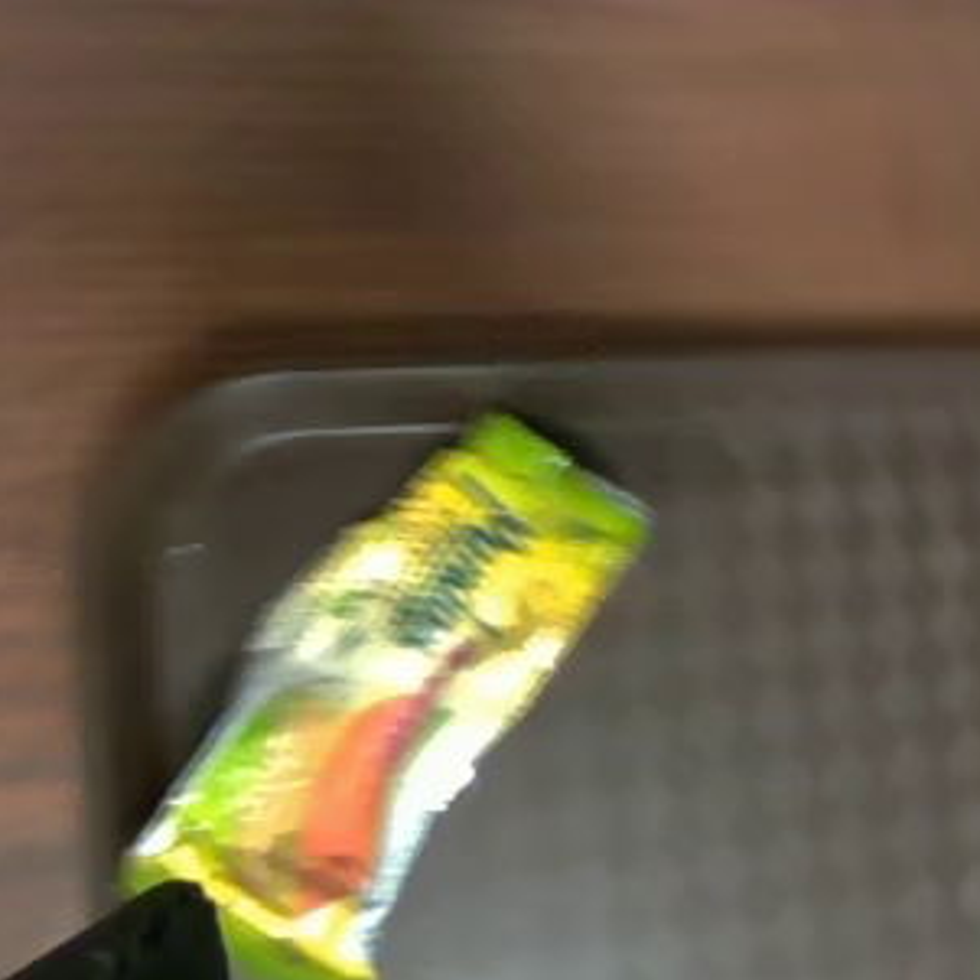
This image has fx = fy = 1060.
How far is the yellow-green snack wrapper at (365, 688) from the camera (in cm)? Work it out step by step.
True size ≈ 5.6 cm
Endpoints: (261, 626), (476, 754)
Size in pixels = √((476 - 261)² + (754 - 626)²) = 250 px
Distance from the camera = focal length · true size / size in pixels = 1060 · 5.6 / 250 = 23.7 cm
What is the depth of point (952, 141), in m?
0.306
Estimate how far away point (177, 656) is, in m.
0.233
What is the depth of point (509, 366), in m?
0.259
